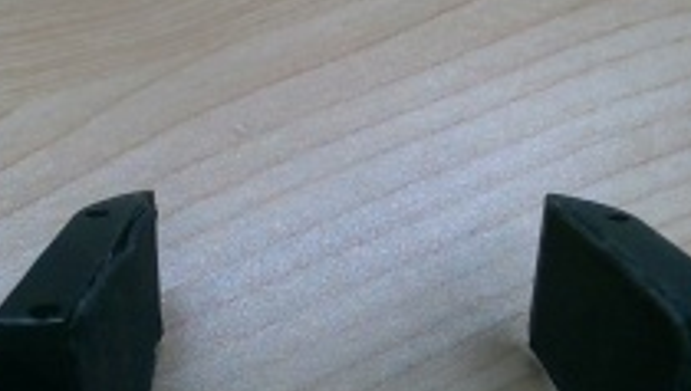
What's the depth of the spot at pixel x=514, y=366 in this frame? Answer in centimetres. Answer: 11.0 centimetres.
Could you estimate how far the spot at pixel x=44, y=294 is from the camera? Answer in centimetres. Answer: Maybe 6.7 centimetres.
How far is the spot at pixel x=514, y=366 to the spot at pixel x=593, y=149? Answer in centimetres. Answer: approx 4.6 centimetres
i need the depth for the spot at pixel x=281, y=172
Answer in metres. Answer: Maybe 0.123 metres.
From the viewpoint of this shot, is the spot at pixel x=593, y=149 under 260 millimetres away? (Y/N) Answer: Y
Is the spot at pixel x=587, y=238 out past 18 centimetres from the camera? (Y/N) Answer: N
